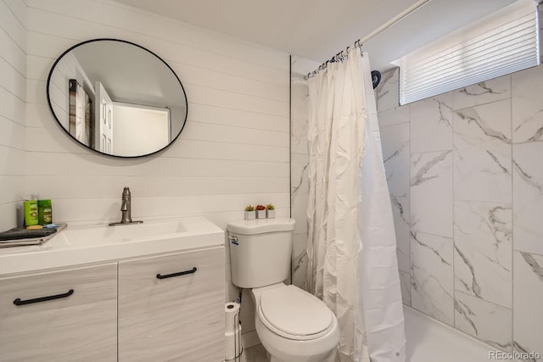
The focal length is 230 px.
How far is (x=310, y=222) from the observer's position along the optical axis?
70.4 inches

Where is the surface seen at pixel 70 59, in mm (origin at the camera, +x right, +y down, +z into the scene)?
(-1116, -675, 1256)

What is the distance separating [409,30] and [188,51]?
1.59 metres

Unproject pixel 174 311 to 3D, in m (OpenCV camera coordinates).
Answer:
(-0.44, 0.60, 1.03)

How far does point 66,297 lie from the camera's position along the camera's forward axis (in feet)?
2.78

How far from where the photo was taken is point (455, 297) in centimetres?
175

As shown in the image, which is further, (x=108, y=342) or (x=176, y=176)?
(x=176, y=176)

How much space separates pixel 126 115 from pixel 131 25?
57 centimetres

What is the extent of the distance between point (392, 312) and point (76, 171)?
2.07m

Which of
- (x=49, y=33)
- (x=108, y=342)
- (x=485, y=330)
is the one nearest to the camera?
(x=108, y=342)

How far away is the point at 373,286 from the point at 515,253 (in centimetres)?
95

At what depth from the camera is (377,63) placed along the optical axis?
2105 mm

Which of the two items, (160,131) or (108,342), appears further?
(160,131)

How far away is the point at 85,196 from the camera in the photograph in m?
1.29

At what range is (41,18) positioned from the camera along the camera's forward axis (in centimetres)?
121

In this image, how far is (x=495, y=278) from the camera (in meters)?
1.53

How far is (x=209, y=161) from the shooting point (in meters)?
1.63

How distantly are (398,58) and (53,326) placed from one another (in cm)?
285

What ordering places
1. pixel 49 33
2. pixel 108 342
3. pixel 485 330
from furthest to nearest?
pixel 485 330 > pixel 49 33 > pixel 108 342

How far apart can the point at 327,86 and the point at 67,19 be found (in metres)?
1.61

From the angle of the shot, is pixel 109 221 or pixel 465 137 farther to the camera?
pixel 465 137

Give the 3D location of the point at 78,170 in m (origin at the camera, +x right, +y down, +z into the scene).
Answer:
(-1.10, -0.06, 1.28)

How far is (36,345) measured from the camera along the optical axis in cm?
81
